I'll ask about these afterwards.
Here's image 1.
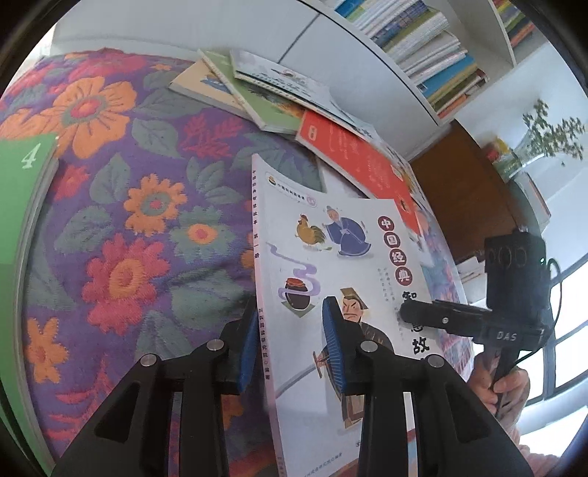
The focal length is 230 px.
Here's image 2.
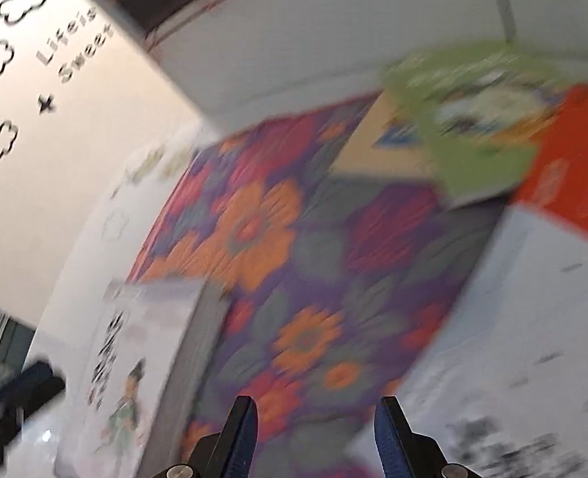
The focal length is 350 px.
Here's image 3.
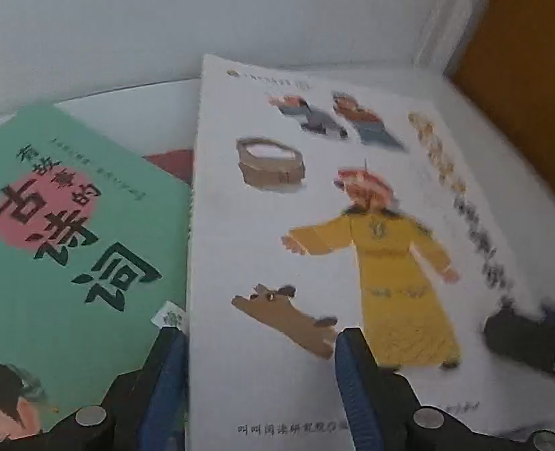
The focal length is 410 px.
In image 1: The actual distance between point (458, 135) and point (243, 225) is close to 0.713 m.
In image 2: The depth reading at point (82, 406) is 0.279 m.
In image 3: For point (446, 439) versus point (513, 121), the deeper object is point (513, 121).
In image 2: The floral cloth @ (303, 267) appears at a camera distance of 0.251 m.
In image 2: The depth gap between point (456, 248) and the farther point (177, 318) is 0.061 m.
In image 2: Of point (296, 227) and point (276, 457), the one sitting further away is point (296, 227).
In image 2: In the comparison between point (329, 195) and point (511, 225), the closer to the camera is point (511, 225).
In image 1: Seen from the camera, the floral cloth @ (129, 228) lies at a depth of 0.100 m.
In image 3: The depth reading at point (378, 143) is 0.233 m.
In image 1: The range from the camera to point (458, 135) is 0.486 m.
